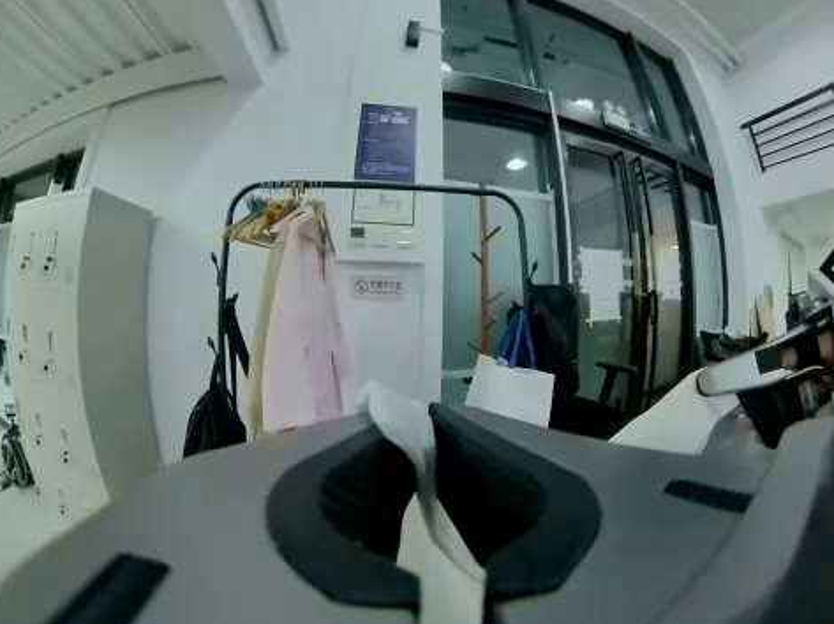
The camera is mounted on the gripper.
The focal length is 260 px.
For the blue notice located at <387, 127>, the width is 288 millimeters.
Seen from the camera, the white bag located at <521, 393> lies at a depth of 716 millimeters.
